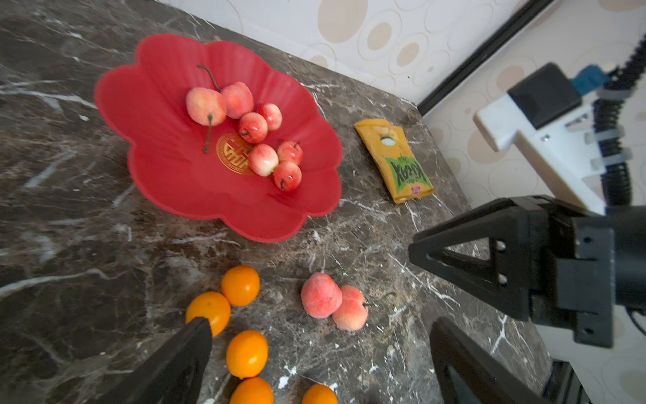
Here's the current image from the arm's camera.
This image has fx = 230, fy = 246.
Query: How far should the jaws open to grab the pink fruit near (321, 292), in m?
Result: Roughly 0.04 m
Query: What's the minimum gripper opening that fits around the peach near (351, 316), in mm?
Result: Roughly 32 mm
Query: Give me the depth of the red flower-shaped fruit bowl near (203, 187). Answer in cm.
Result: Roughly 25 cm
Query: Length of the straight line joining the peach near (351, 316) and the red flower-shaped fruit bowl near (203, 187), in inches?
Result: Roughly 8 in
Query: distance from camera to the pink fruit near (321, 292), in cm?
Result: Roughly 23 cm
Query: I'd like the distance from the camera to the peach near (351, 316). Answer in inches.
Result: Roughly 9 in
